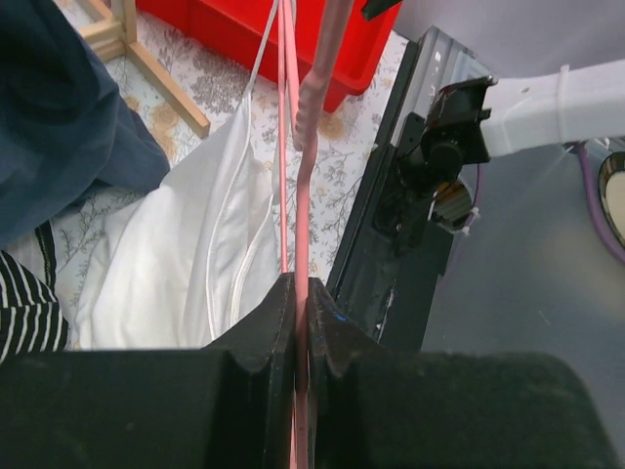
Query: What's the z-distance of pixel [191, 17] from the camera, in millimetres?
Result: 431 mm
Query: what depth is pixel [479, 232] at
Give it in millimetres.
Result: 535 mm
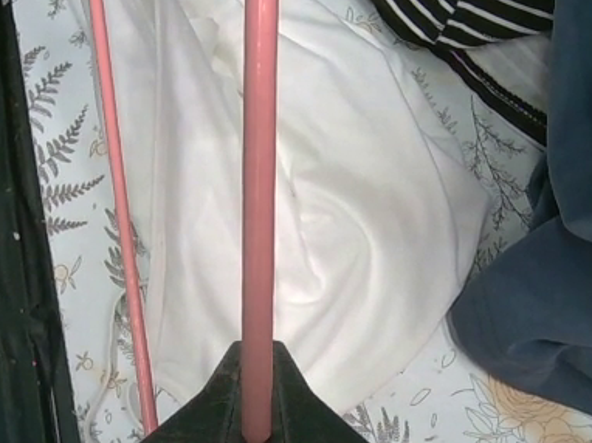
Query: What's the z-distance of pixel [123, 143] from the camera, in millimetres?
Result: 338 mm
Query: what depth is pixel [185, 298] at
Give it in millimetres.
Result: 305 mm
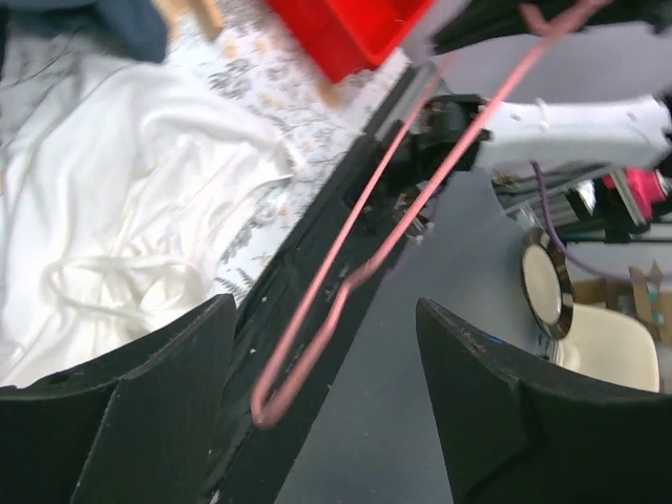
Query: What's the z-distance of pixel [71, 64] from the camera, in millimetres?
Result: 333 mm
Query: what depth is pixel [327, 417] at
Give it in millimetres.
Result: 420 mm
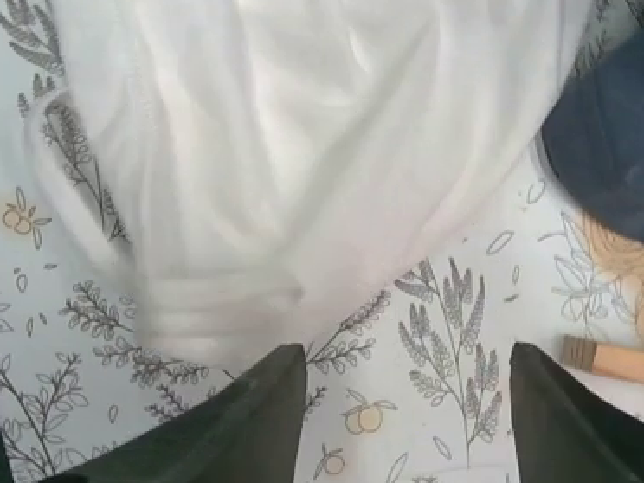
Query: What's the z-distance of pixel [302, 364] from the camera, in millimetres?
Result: 141 mm
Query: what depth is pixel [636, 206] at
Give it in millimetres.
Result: 240 mm
